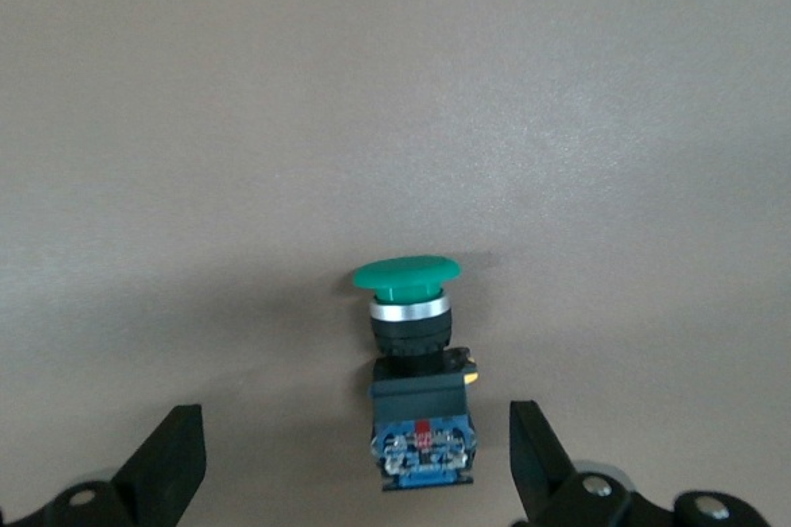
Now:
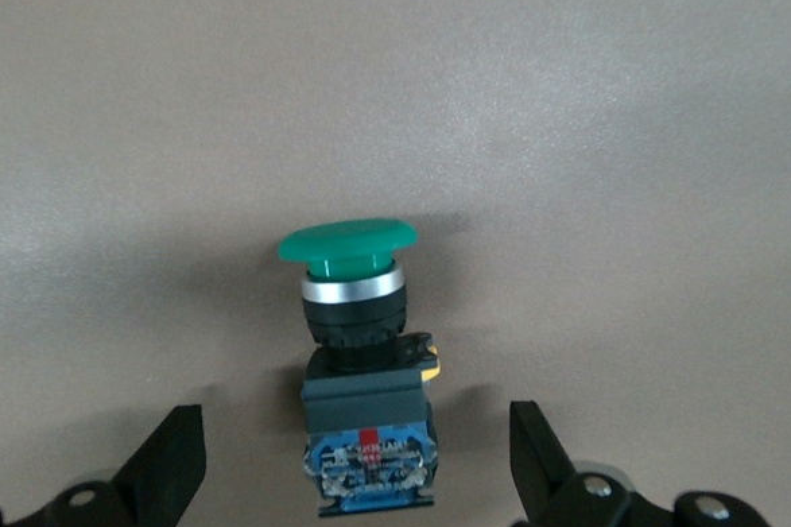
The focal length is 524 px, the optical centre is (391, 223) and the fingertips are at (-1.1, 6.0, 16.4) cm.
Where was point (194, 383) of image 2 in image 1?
[278, 384]
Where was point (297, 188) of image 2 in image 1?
[362, 230]
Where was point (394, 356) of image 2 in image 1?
[442, 364]
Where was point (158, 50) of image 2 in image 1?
[254, 121]
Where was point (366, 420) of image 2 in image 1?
[420, 413]
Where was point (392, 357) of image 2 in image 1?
[441, 365]
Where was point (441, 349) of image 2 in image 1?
[478, 359]
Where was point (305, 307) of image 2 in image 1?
[372, 324]
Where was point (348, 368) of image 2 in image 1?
[406, 372]
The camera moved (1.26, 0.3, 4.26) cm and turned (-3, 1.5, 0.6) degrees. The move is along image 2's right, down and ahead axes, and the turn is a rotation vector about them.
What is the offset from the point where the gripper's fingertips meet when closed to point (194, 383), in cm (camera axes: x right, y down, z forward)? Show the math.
In image 1: (278, 384)
Lens distortion: small
Without the rotation = (278, 384) rotated by (3, -1.5, -0.6) degrees = (267, 357)
Parallax in x = 267 - 194 = 73 px
Pixels from centre = 267 - 391 = -124 px
Depth = (focal length * move right - pixels from centre * move ahead) / parallax = (524 * 1.26 - (-124) * 4.26) / 73 = (660.24 - (-528.24)) / 73 = 1188.48 / 73 = 16.3 cm
Right of the camera = (x - centre x) * depth / focal length = (194 - 391) * 16.3 / 524 = -6.1 cm
Down from the camera = (y - centre y) * depth / focal length = (383 - 223) * 16.3 / 524 = 5.0 cm
Offset = (right, down, depth) - fingertips = (-6.1, 5.0, 16.3) - (-1.1, 6.0, 16.4) = (-5.0, -1.0, -0.1) cm
Between the fingers? no
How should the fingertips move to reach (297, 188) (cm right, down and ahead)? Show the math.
In image 1: (362, 230)
Lens distortion: small
Without the rotation = (362, 230) rotated by (3, -1.5, -0.6) degrees = (348, 203)
Parallax in x = 348 - 297 = 51 px
Pixels from centre = 348 - 391 = -43 px
Depth = (focal length * move right - pixels from centre * move ahead) / parallax = (524 * 1.26 - (-43) * 4.26) / 51 = (660.24 - (-183.18)) / 51 = 843.42 / 51 = 16.5 cm
Right of the camera = (x - centre x) * depth / focal length = (297 - 391) * 16.5 / 524 = -3.0 cm
Down from the camera = (y - centre y) * depth / focal length = (188 - 223) * 16.5 / 524 = -1.1 cm
Offset = (right, down, depth) - fingertips = (-3.0, -1.1, 16.5) - (-1.1, 6.0, 16.4) = (-1.9, -7.1, 0.1) cm
Between the fingers? no
